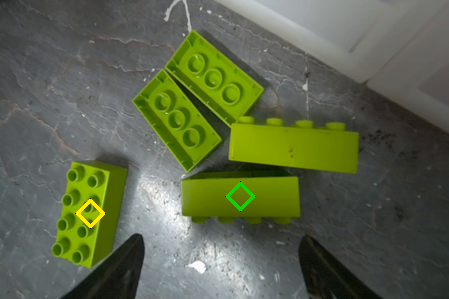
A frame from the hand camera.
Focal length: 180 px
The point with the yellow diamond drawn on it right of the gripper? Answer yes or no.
No
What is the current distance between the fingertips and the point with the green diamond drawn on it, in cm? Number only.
2.5
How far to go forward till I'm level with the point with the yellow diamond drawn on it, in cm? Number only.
2.7
